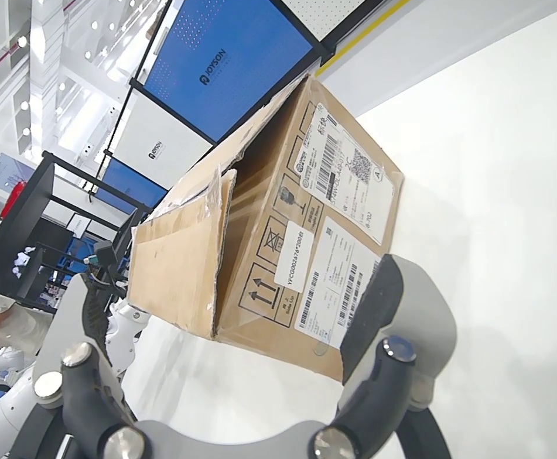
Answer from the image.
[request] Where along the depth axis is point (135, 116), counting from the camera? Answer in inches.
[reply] 112.6 in.
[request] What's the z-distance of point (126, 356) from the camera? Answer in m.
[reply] 0.468 m.
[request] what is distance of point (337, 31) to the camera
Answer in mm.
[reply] 2111 mm.
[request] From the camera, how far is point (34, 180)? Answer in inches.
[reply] 31.6 in.
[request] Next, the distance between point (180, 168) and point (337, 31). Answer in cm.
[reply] 228.8 cm.
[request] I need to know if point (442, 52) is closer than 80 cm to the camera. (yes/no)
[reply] No.
